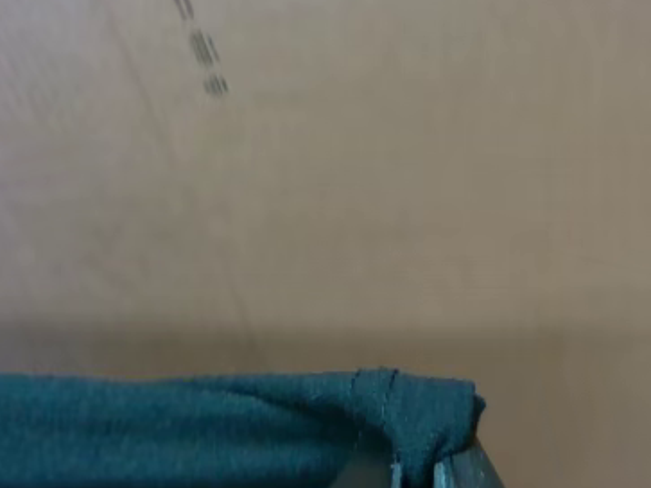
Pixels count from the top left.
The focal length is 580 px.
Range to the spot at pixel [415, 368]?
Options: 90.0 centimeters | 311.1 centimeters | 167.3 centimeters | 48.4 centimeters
48.4 centimeters
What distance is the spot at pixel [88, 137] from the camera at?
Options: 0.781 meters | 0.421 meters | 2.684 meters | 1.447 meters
0.421 meters
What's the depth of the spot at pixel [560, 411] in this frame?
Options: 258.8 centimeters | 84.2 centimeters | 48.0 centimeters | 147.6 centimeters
48.0 centimeters
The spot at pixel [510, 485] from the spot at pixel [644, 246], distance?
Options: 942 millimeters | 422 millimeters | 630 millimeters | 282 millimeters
282 millimeters
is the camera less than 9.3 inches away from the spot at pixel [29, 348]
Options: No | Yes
No
